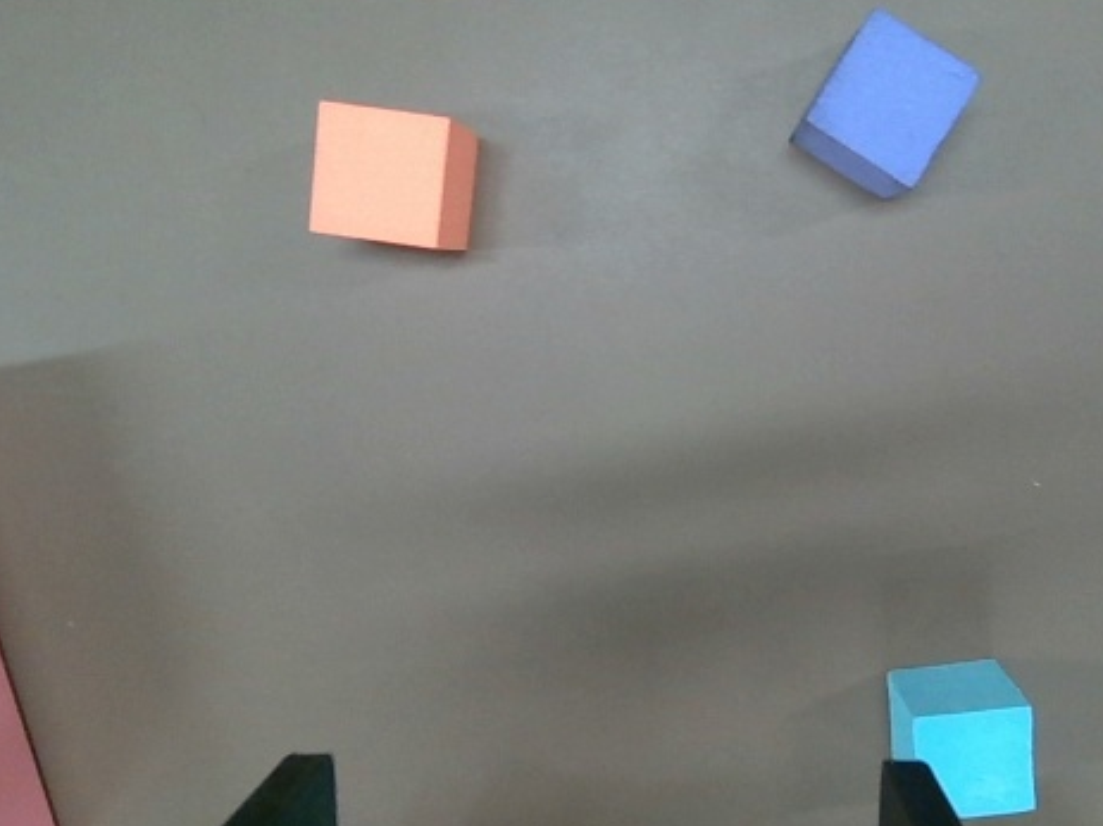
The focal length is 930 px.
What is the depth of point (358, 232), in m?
0.424
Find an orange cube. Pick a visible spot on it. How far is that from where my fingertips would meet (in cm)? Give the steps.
Where the fingertips would meet: at (611, 780), depth ≈ 16.4 cm
Orange cube: at (391, 174), depth ≈ 42.0 cm
Forward = object depth − fingertip depth = 42.0 − 16.4 = 25.6 cm
Right of the fingertips ≈ -11.6 cm
Down from the fingertips ≈ -18.0 cm
Total distance = √(forward² + right² + down²) = √(25.6² + (-11.6)² + (-18.0)²) = 33.4 cm
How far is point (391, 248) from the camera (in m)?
0.486
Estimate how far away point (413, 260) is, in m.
0.488
